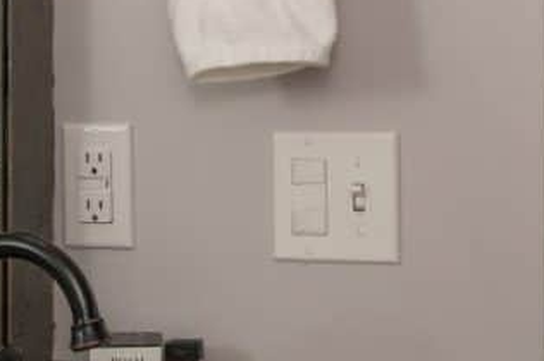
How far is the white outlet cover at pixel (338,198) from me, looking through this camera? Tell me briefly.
Roughly 1.77 m from the viewpoint.
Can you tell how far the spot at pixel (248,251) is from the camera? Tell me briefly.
The spot at pixel (248,251) sits about 1.81 m away.
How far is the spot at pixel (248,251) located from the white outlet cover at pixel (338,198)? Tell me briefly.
Best guess: 0.10 m.
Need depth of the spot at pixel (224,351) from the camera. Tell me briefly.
The camera is 1.82 m from the spot at pixel (224,351).
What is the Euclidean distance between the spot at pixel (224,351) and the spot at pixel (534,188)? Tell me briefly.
I'd say 0.32 m.
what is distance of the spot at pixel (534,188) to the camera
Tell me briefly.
That's 1.72 m.
